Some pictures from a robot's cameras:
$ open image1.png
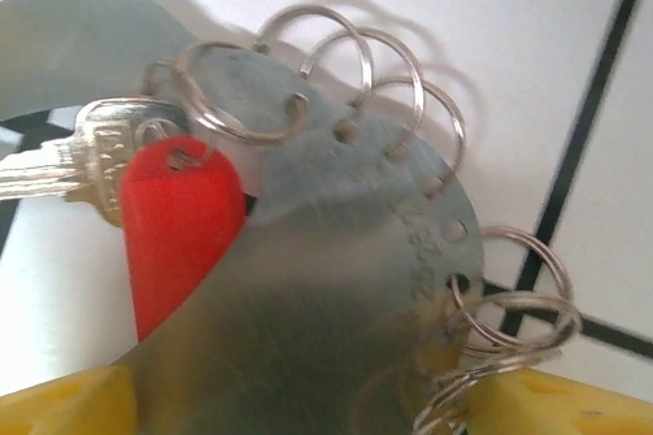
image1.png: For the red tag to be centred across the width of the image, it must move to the right.
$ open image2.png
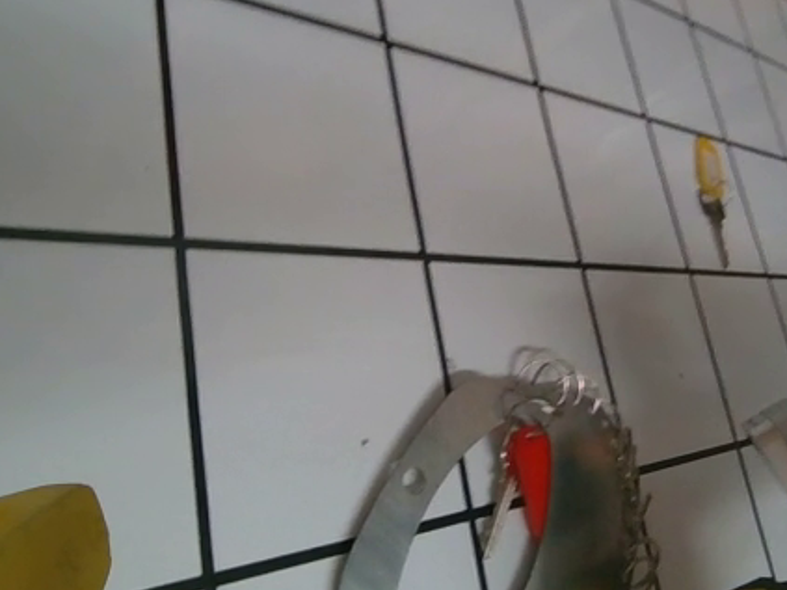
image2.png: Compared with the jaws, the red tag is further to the right in the image.
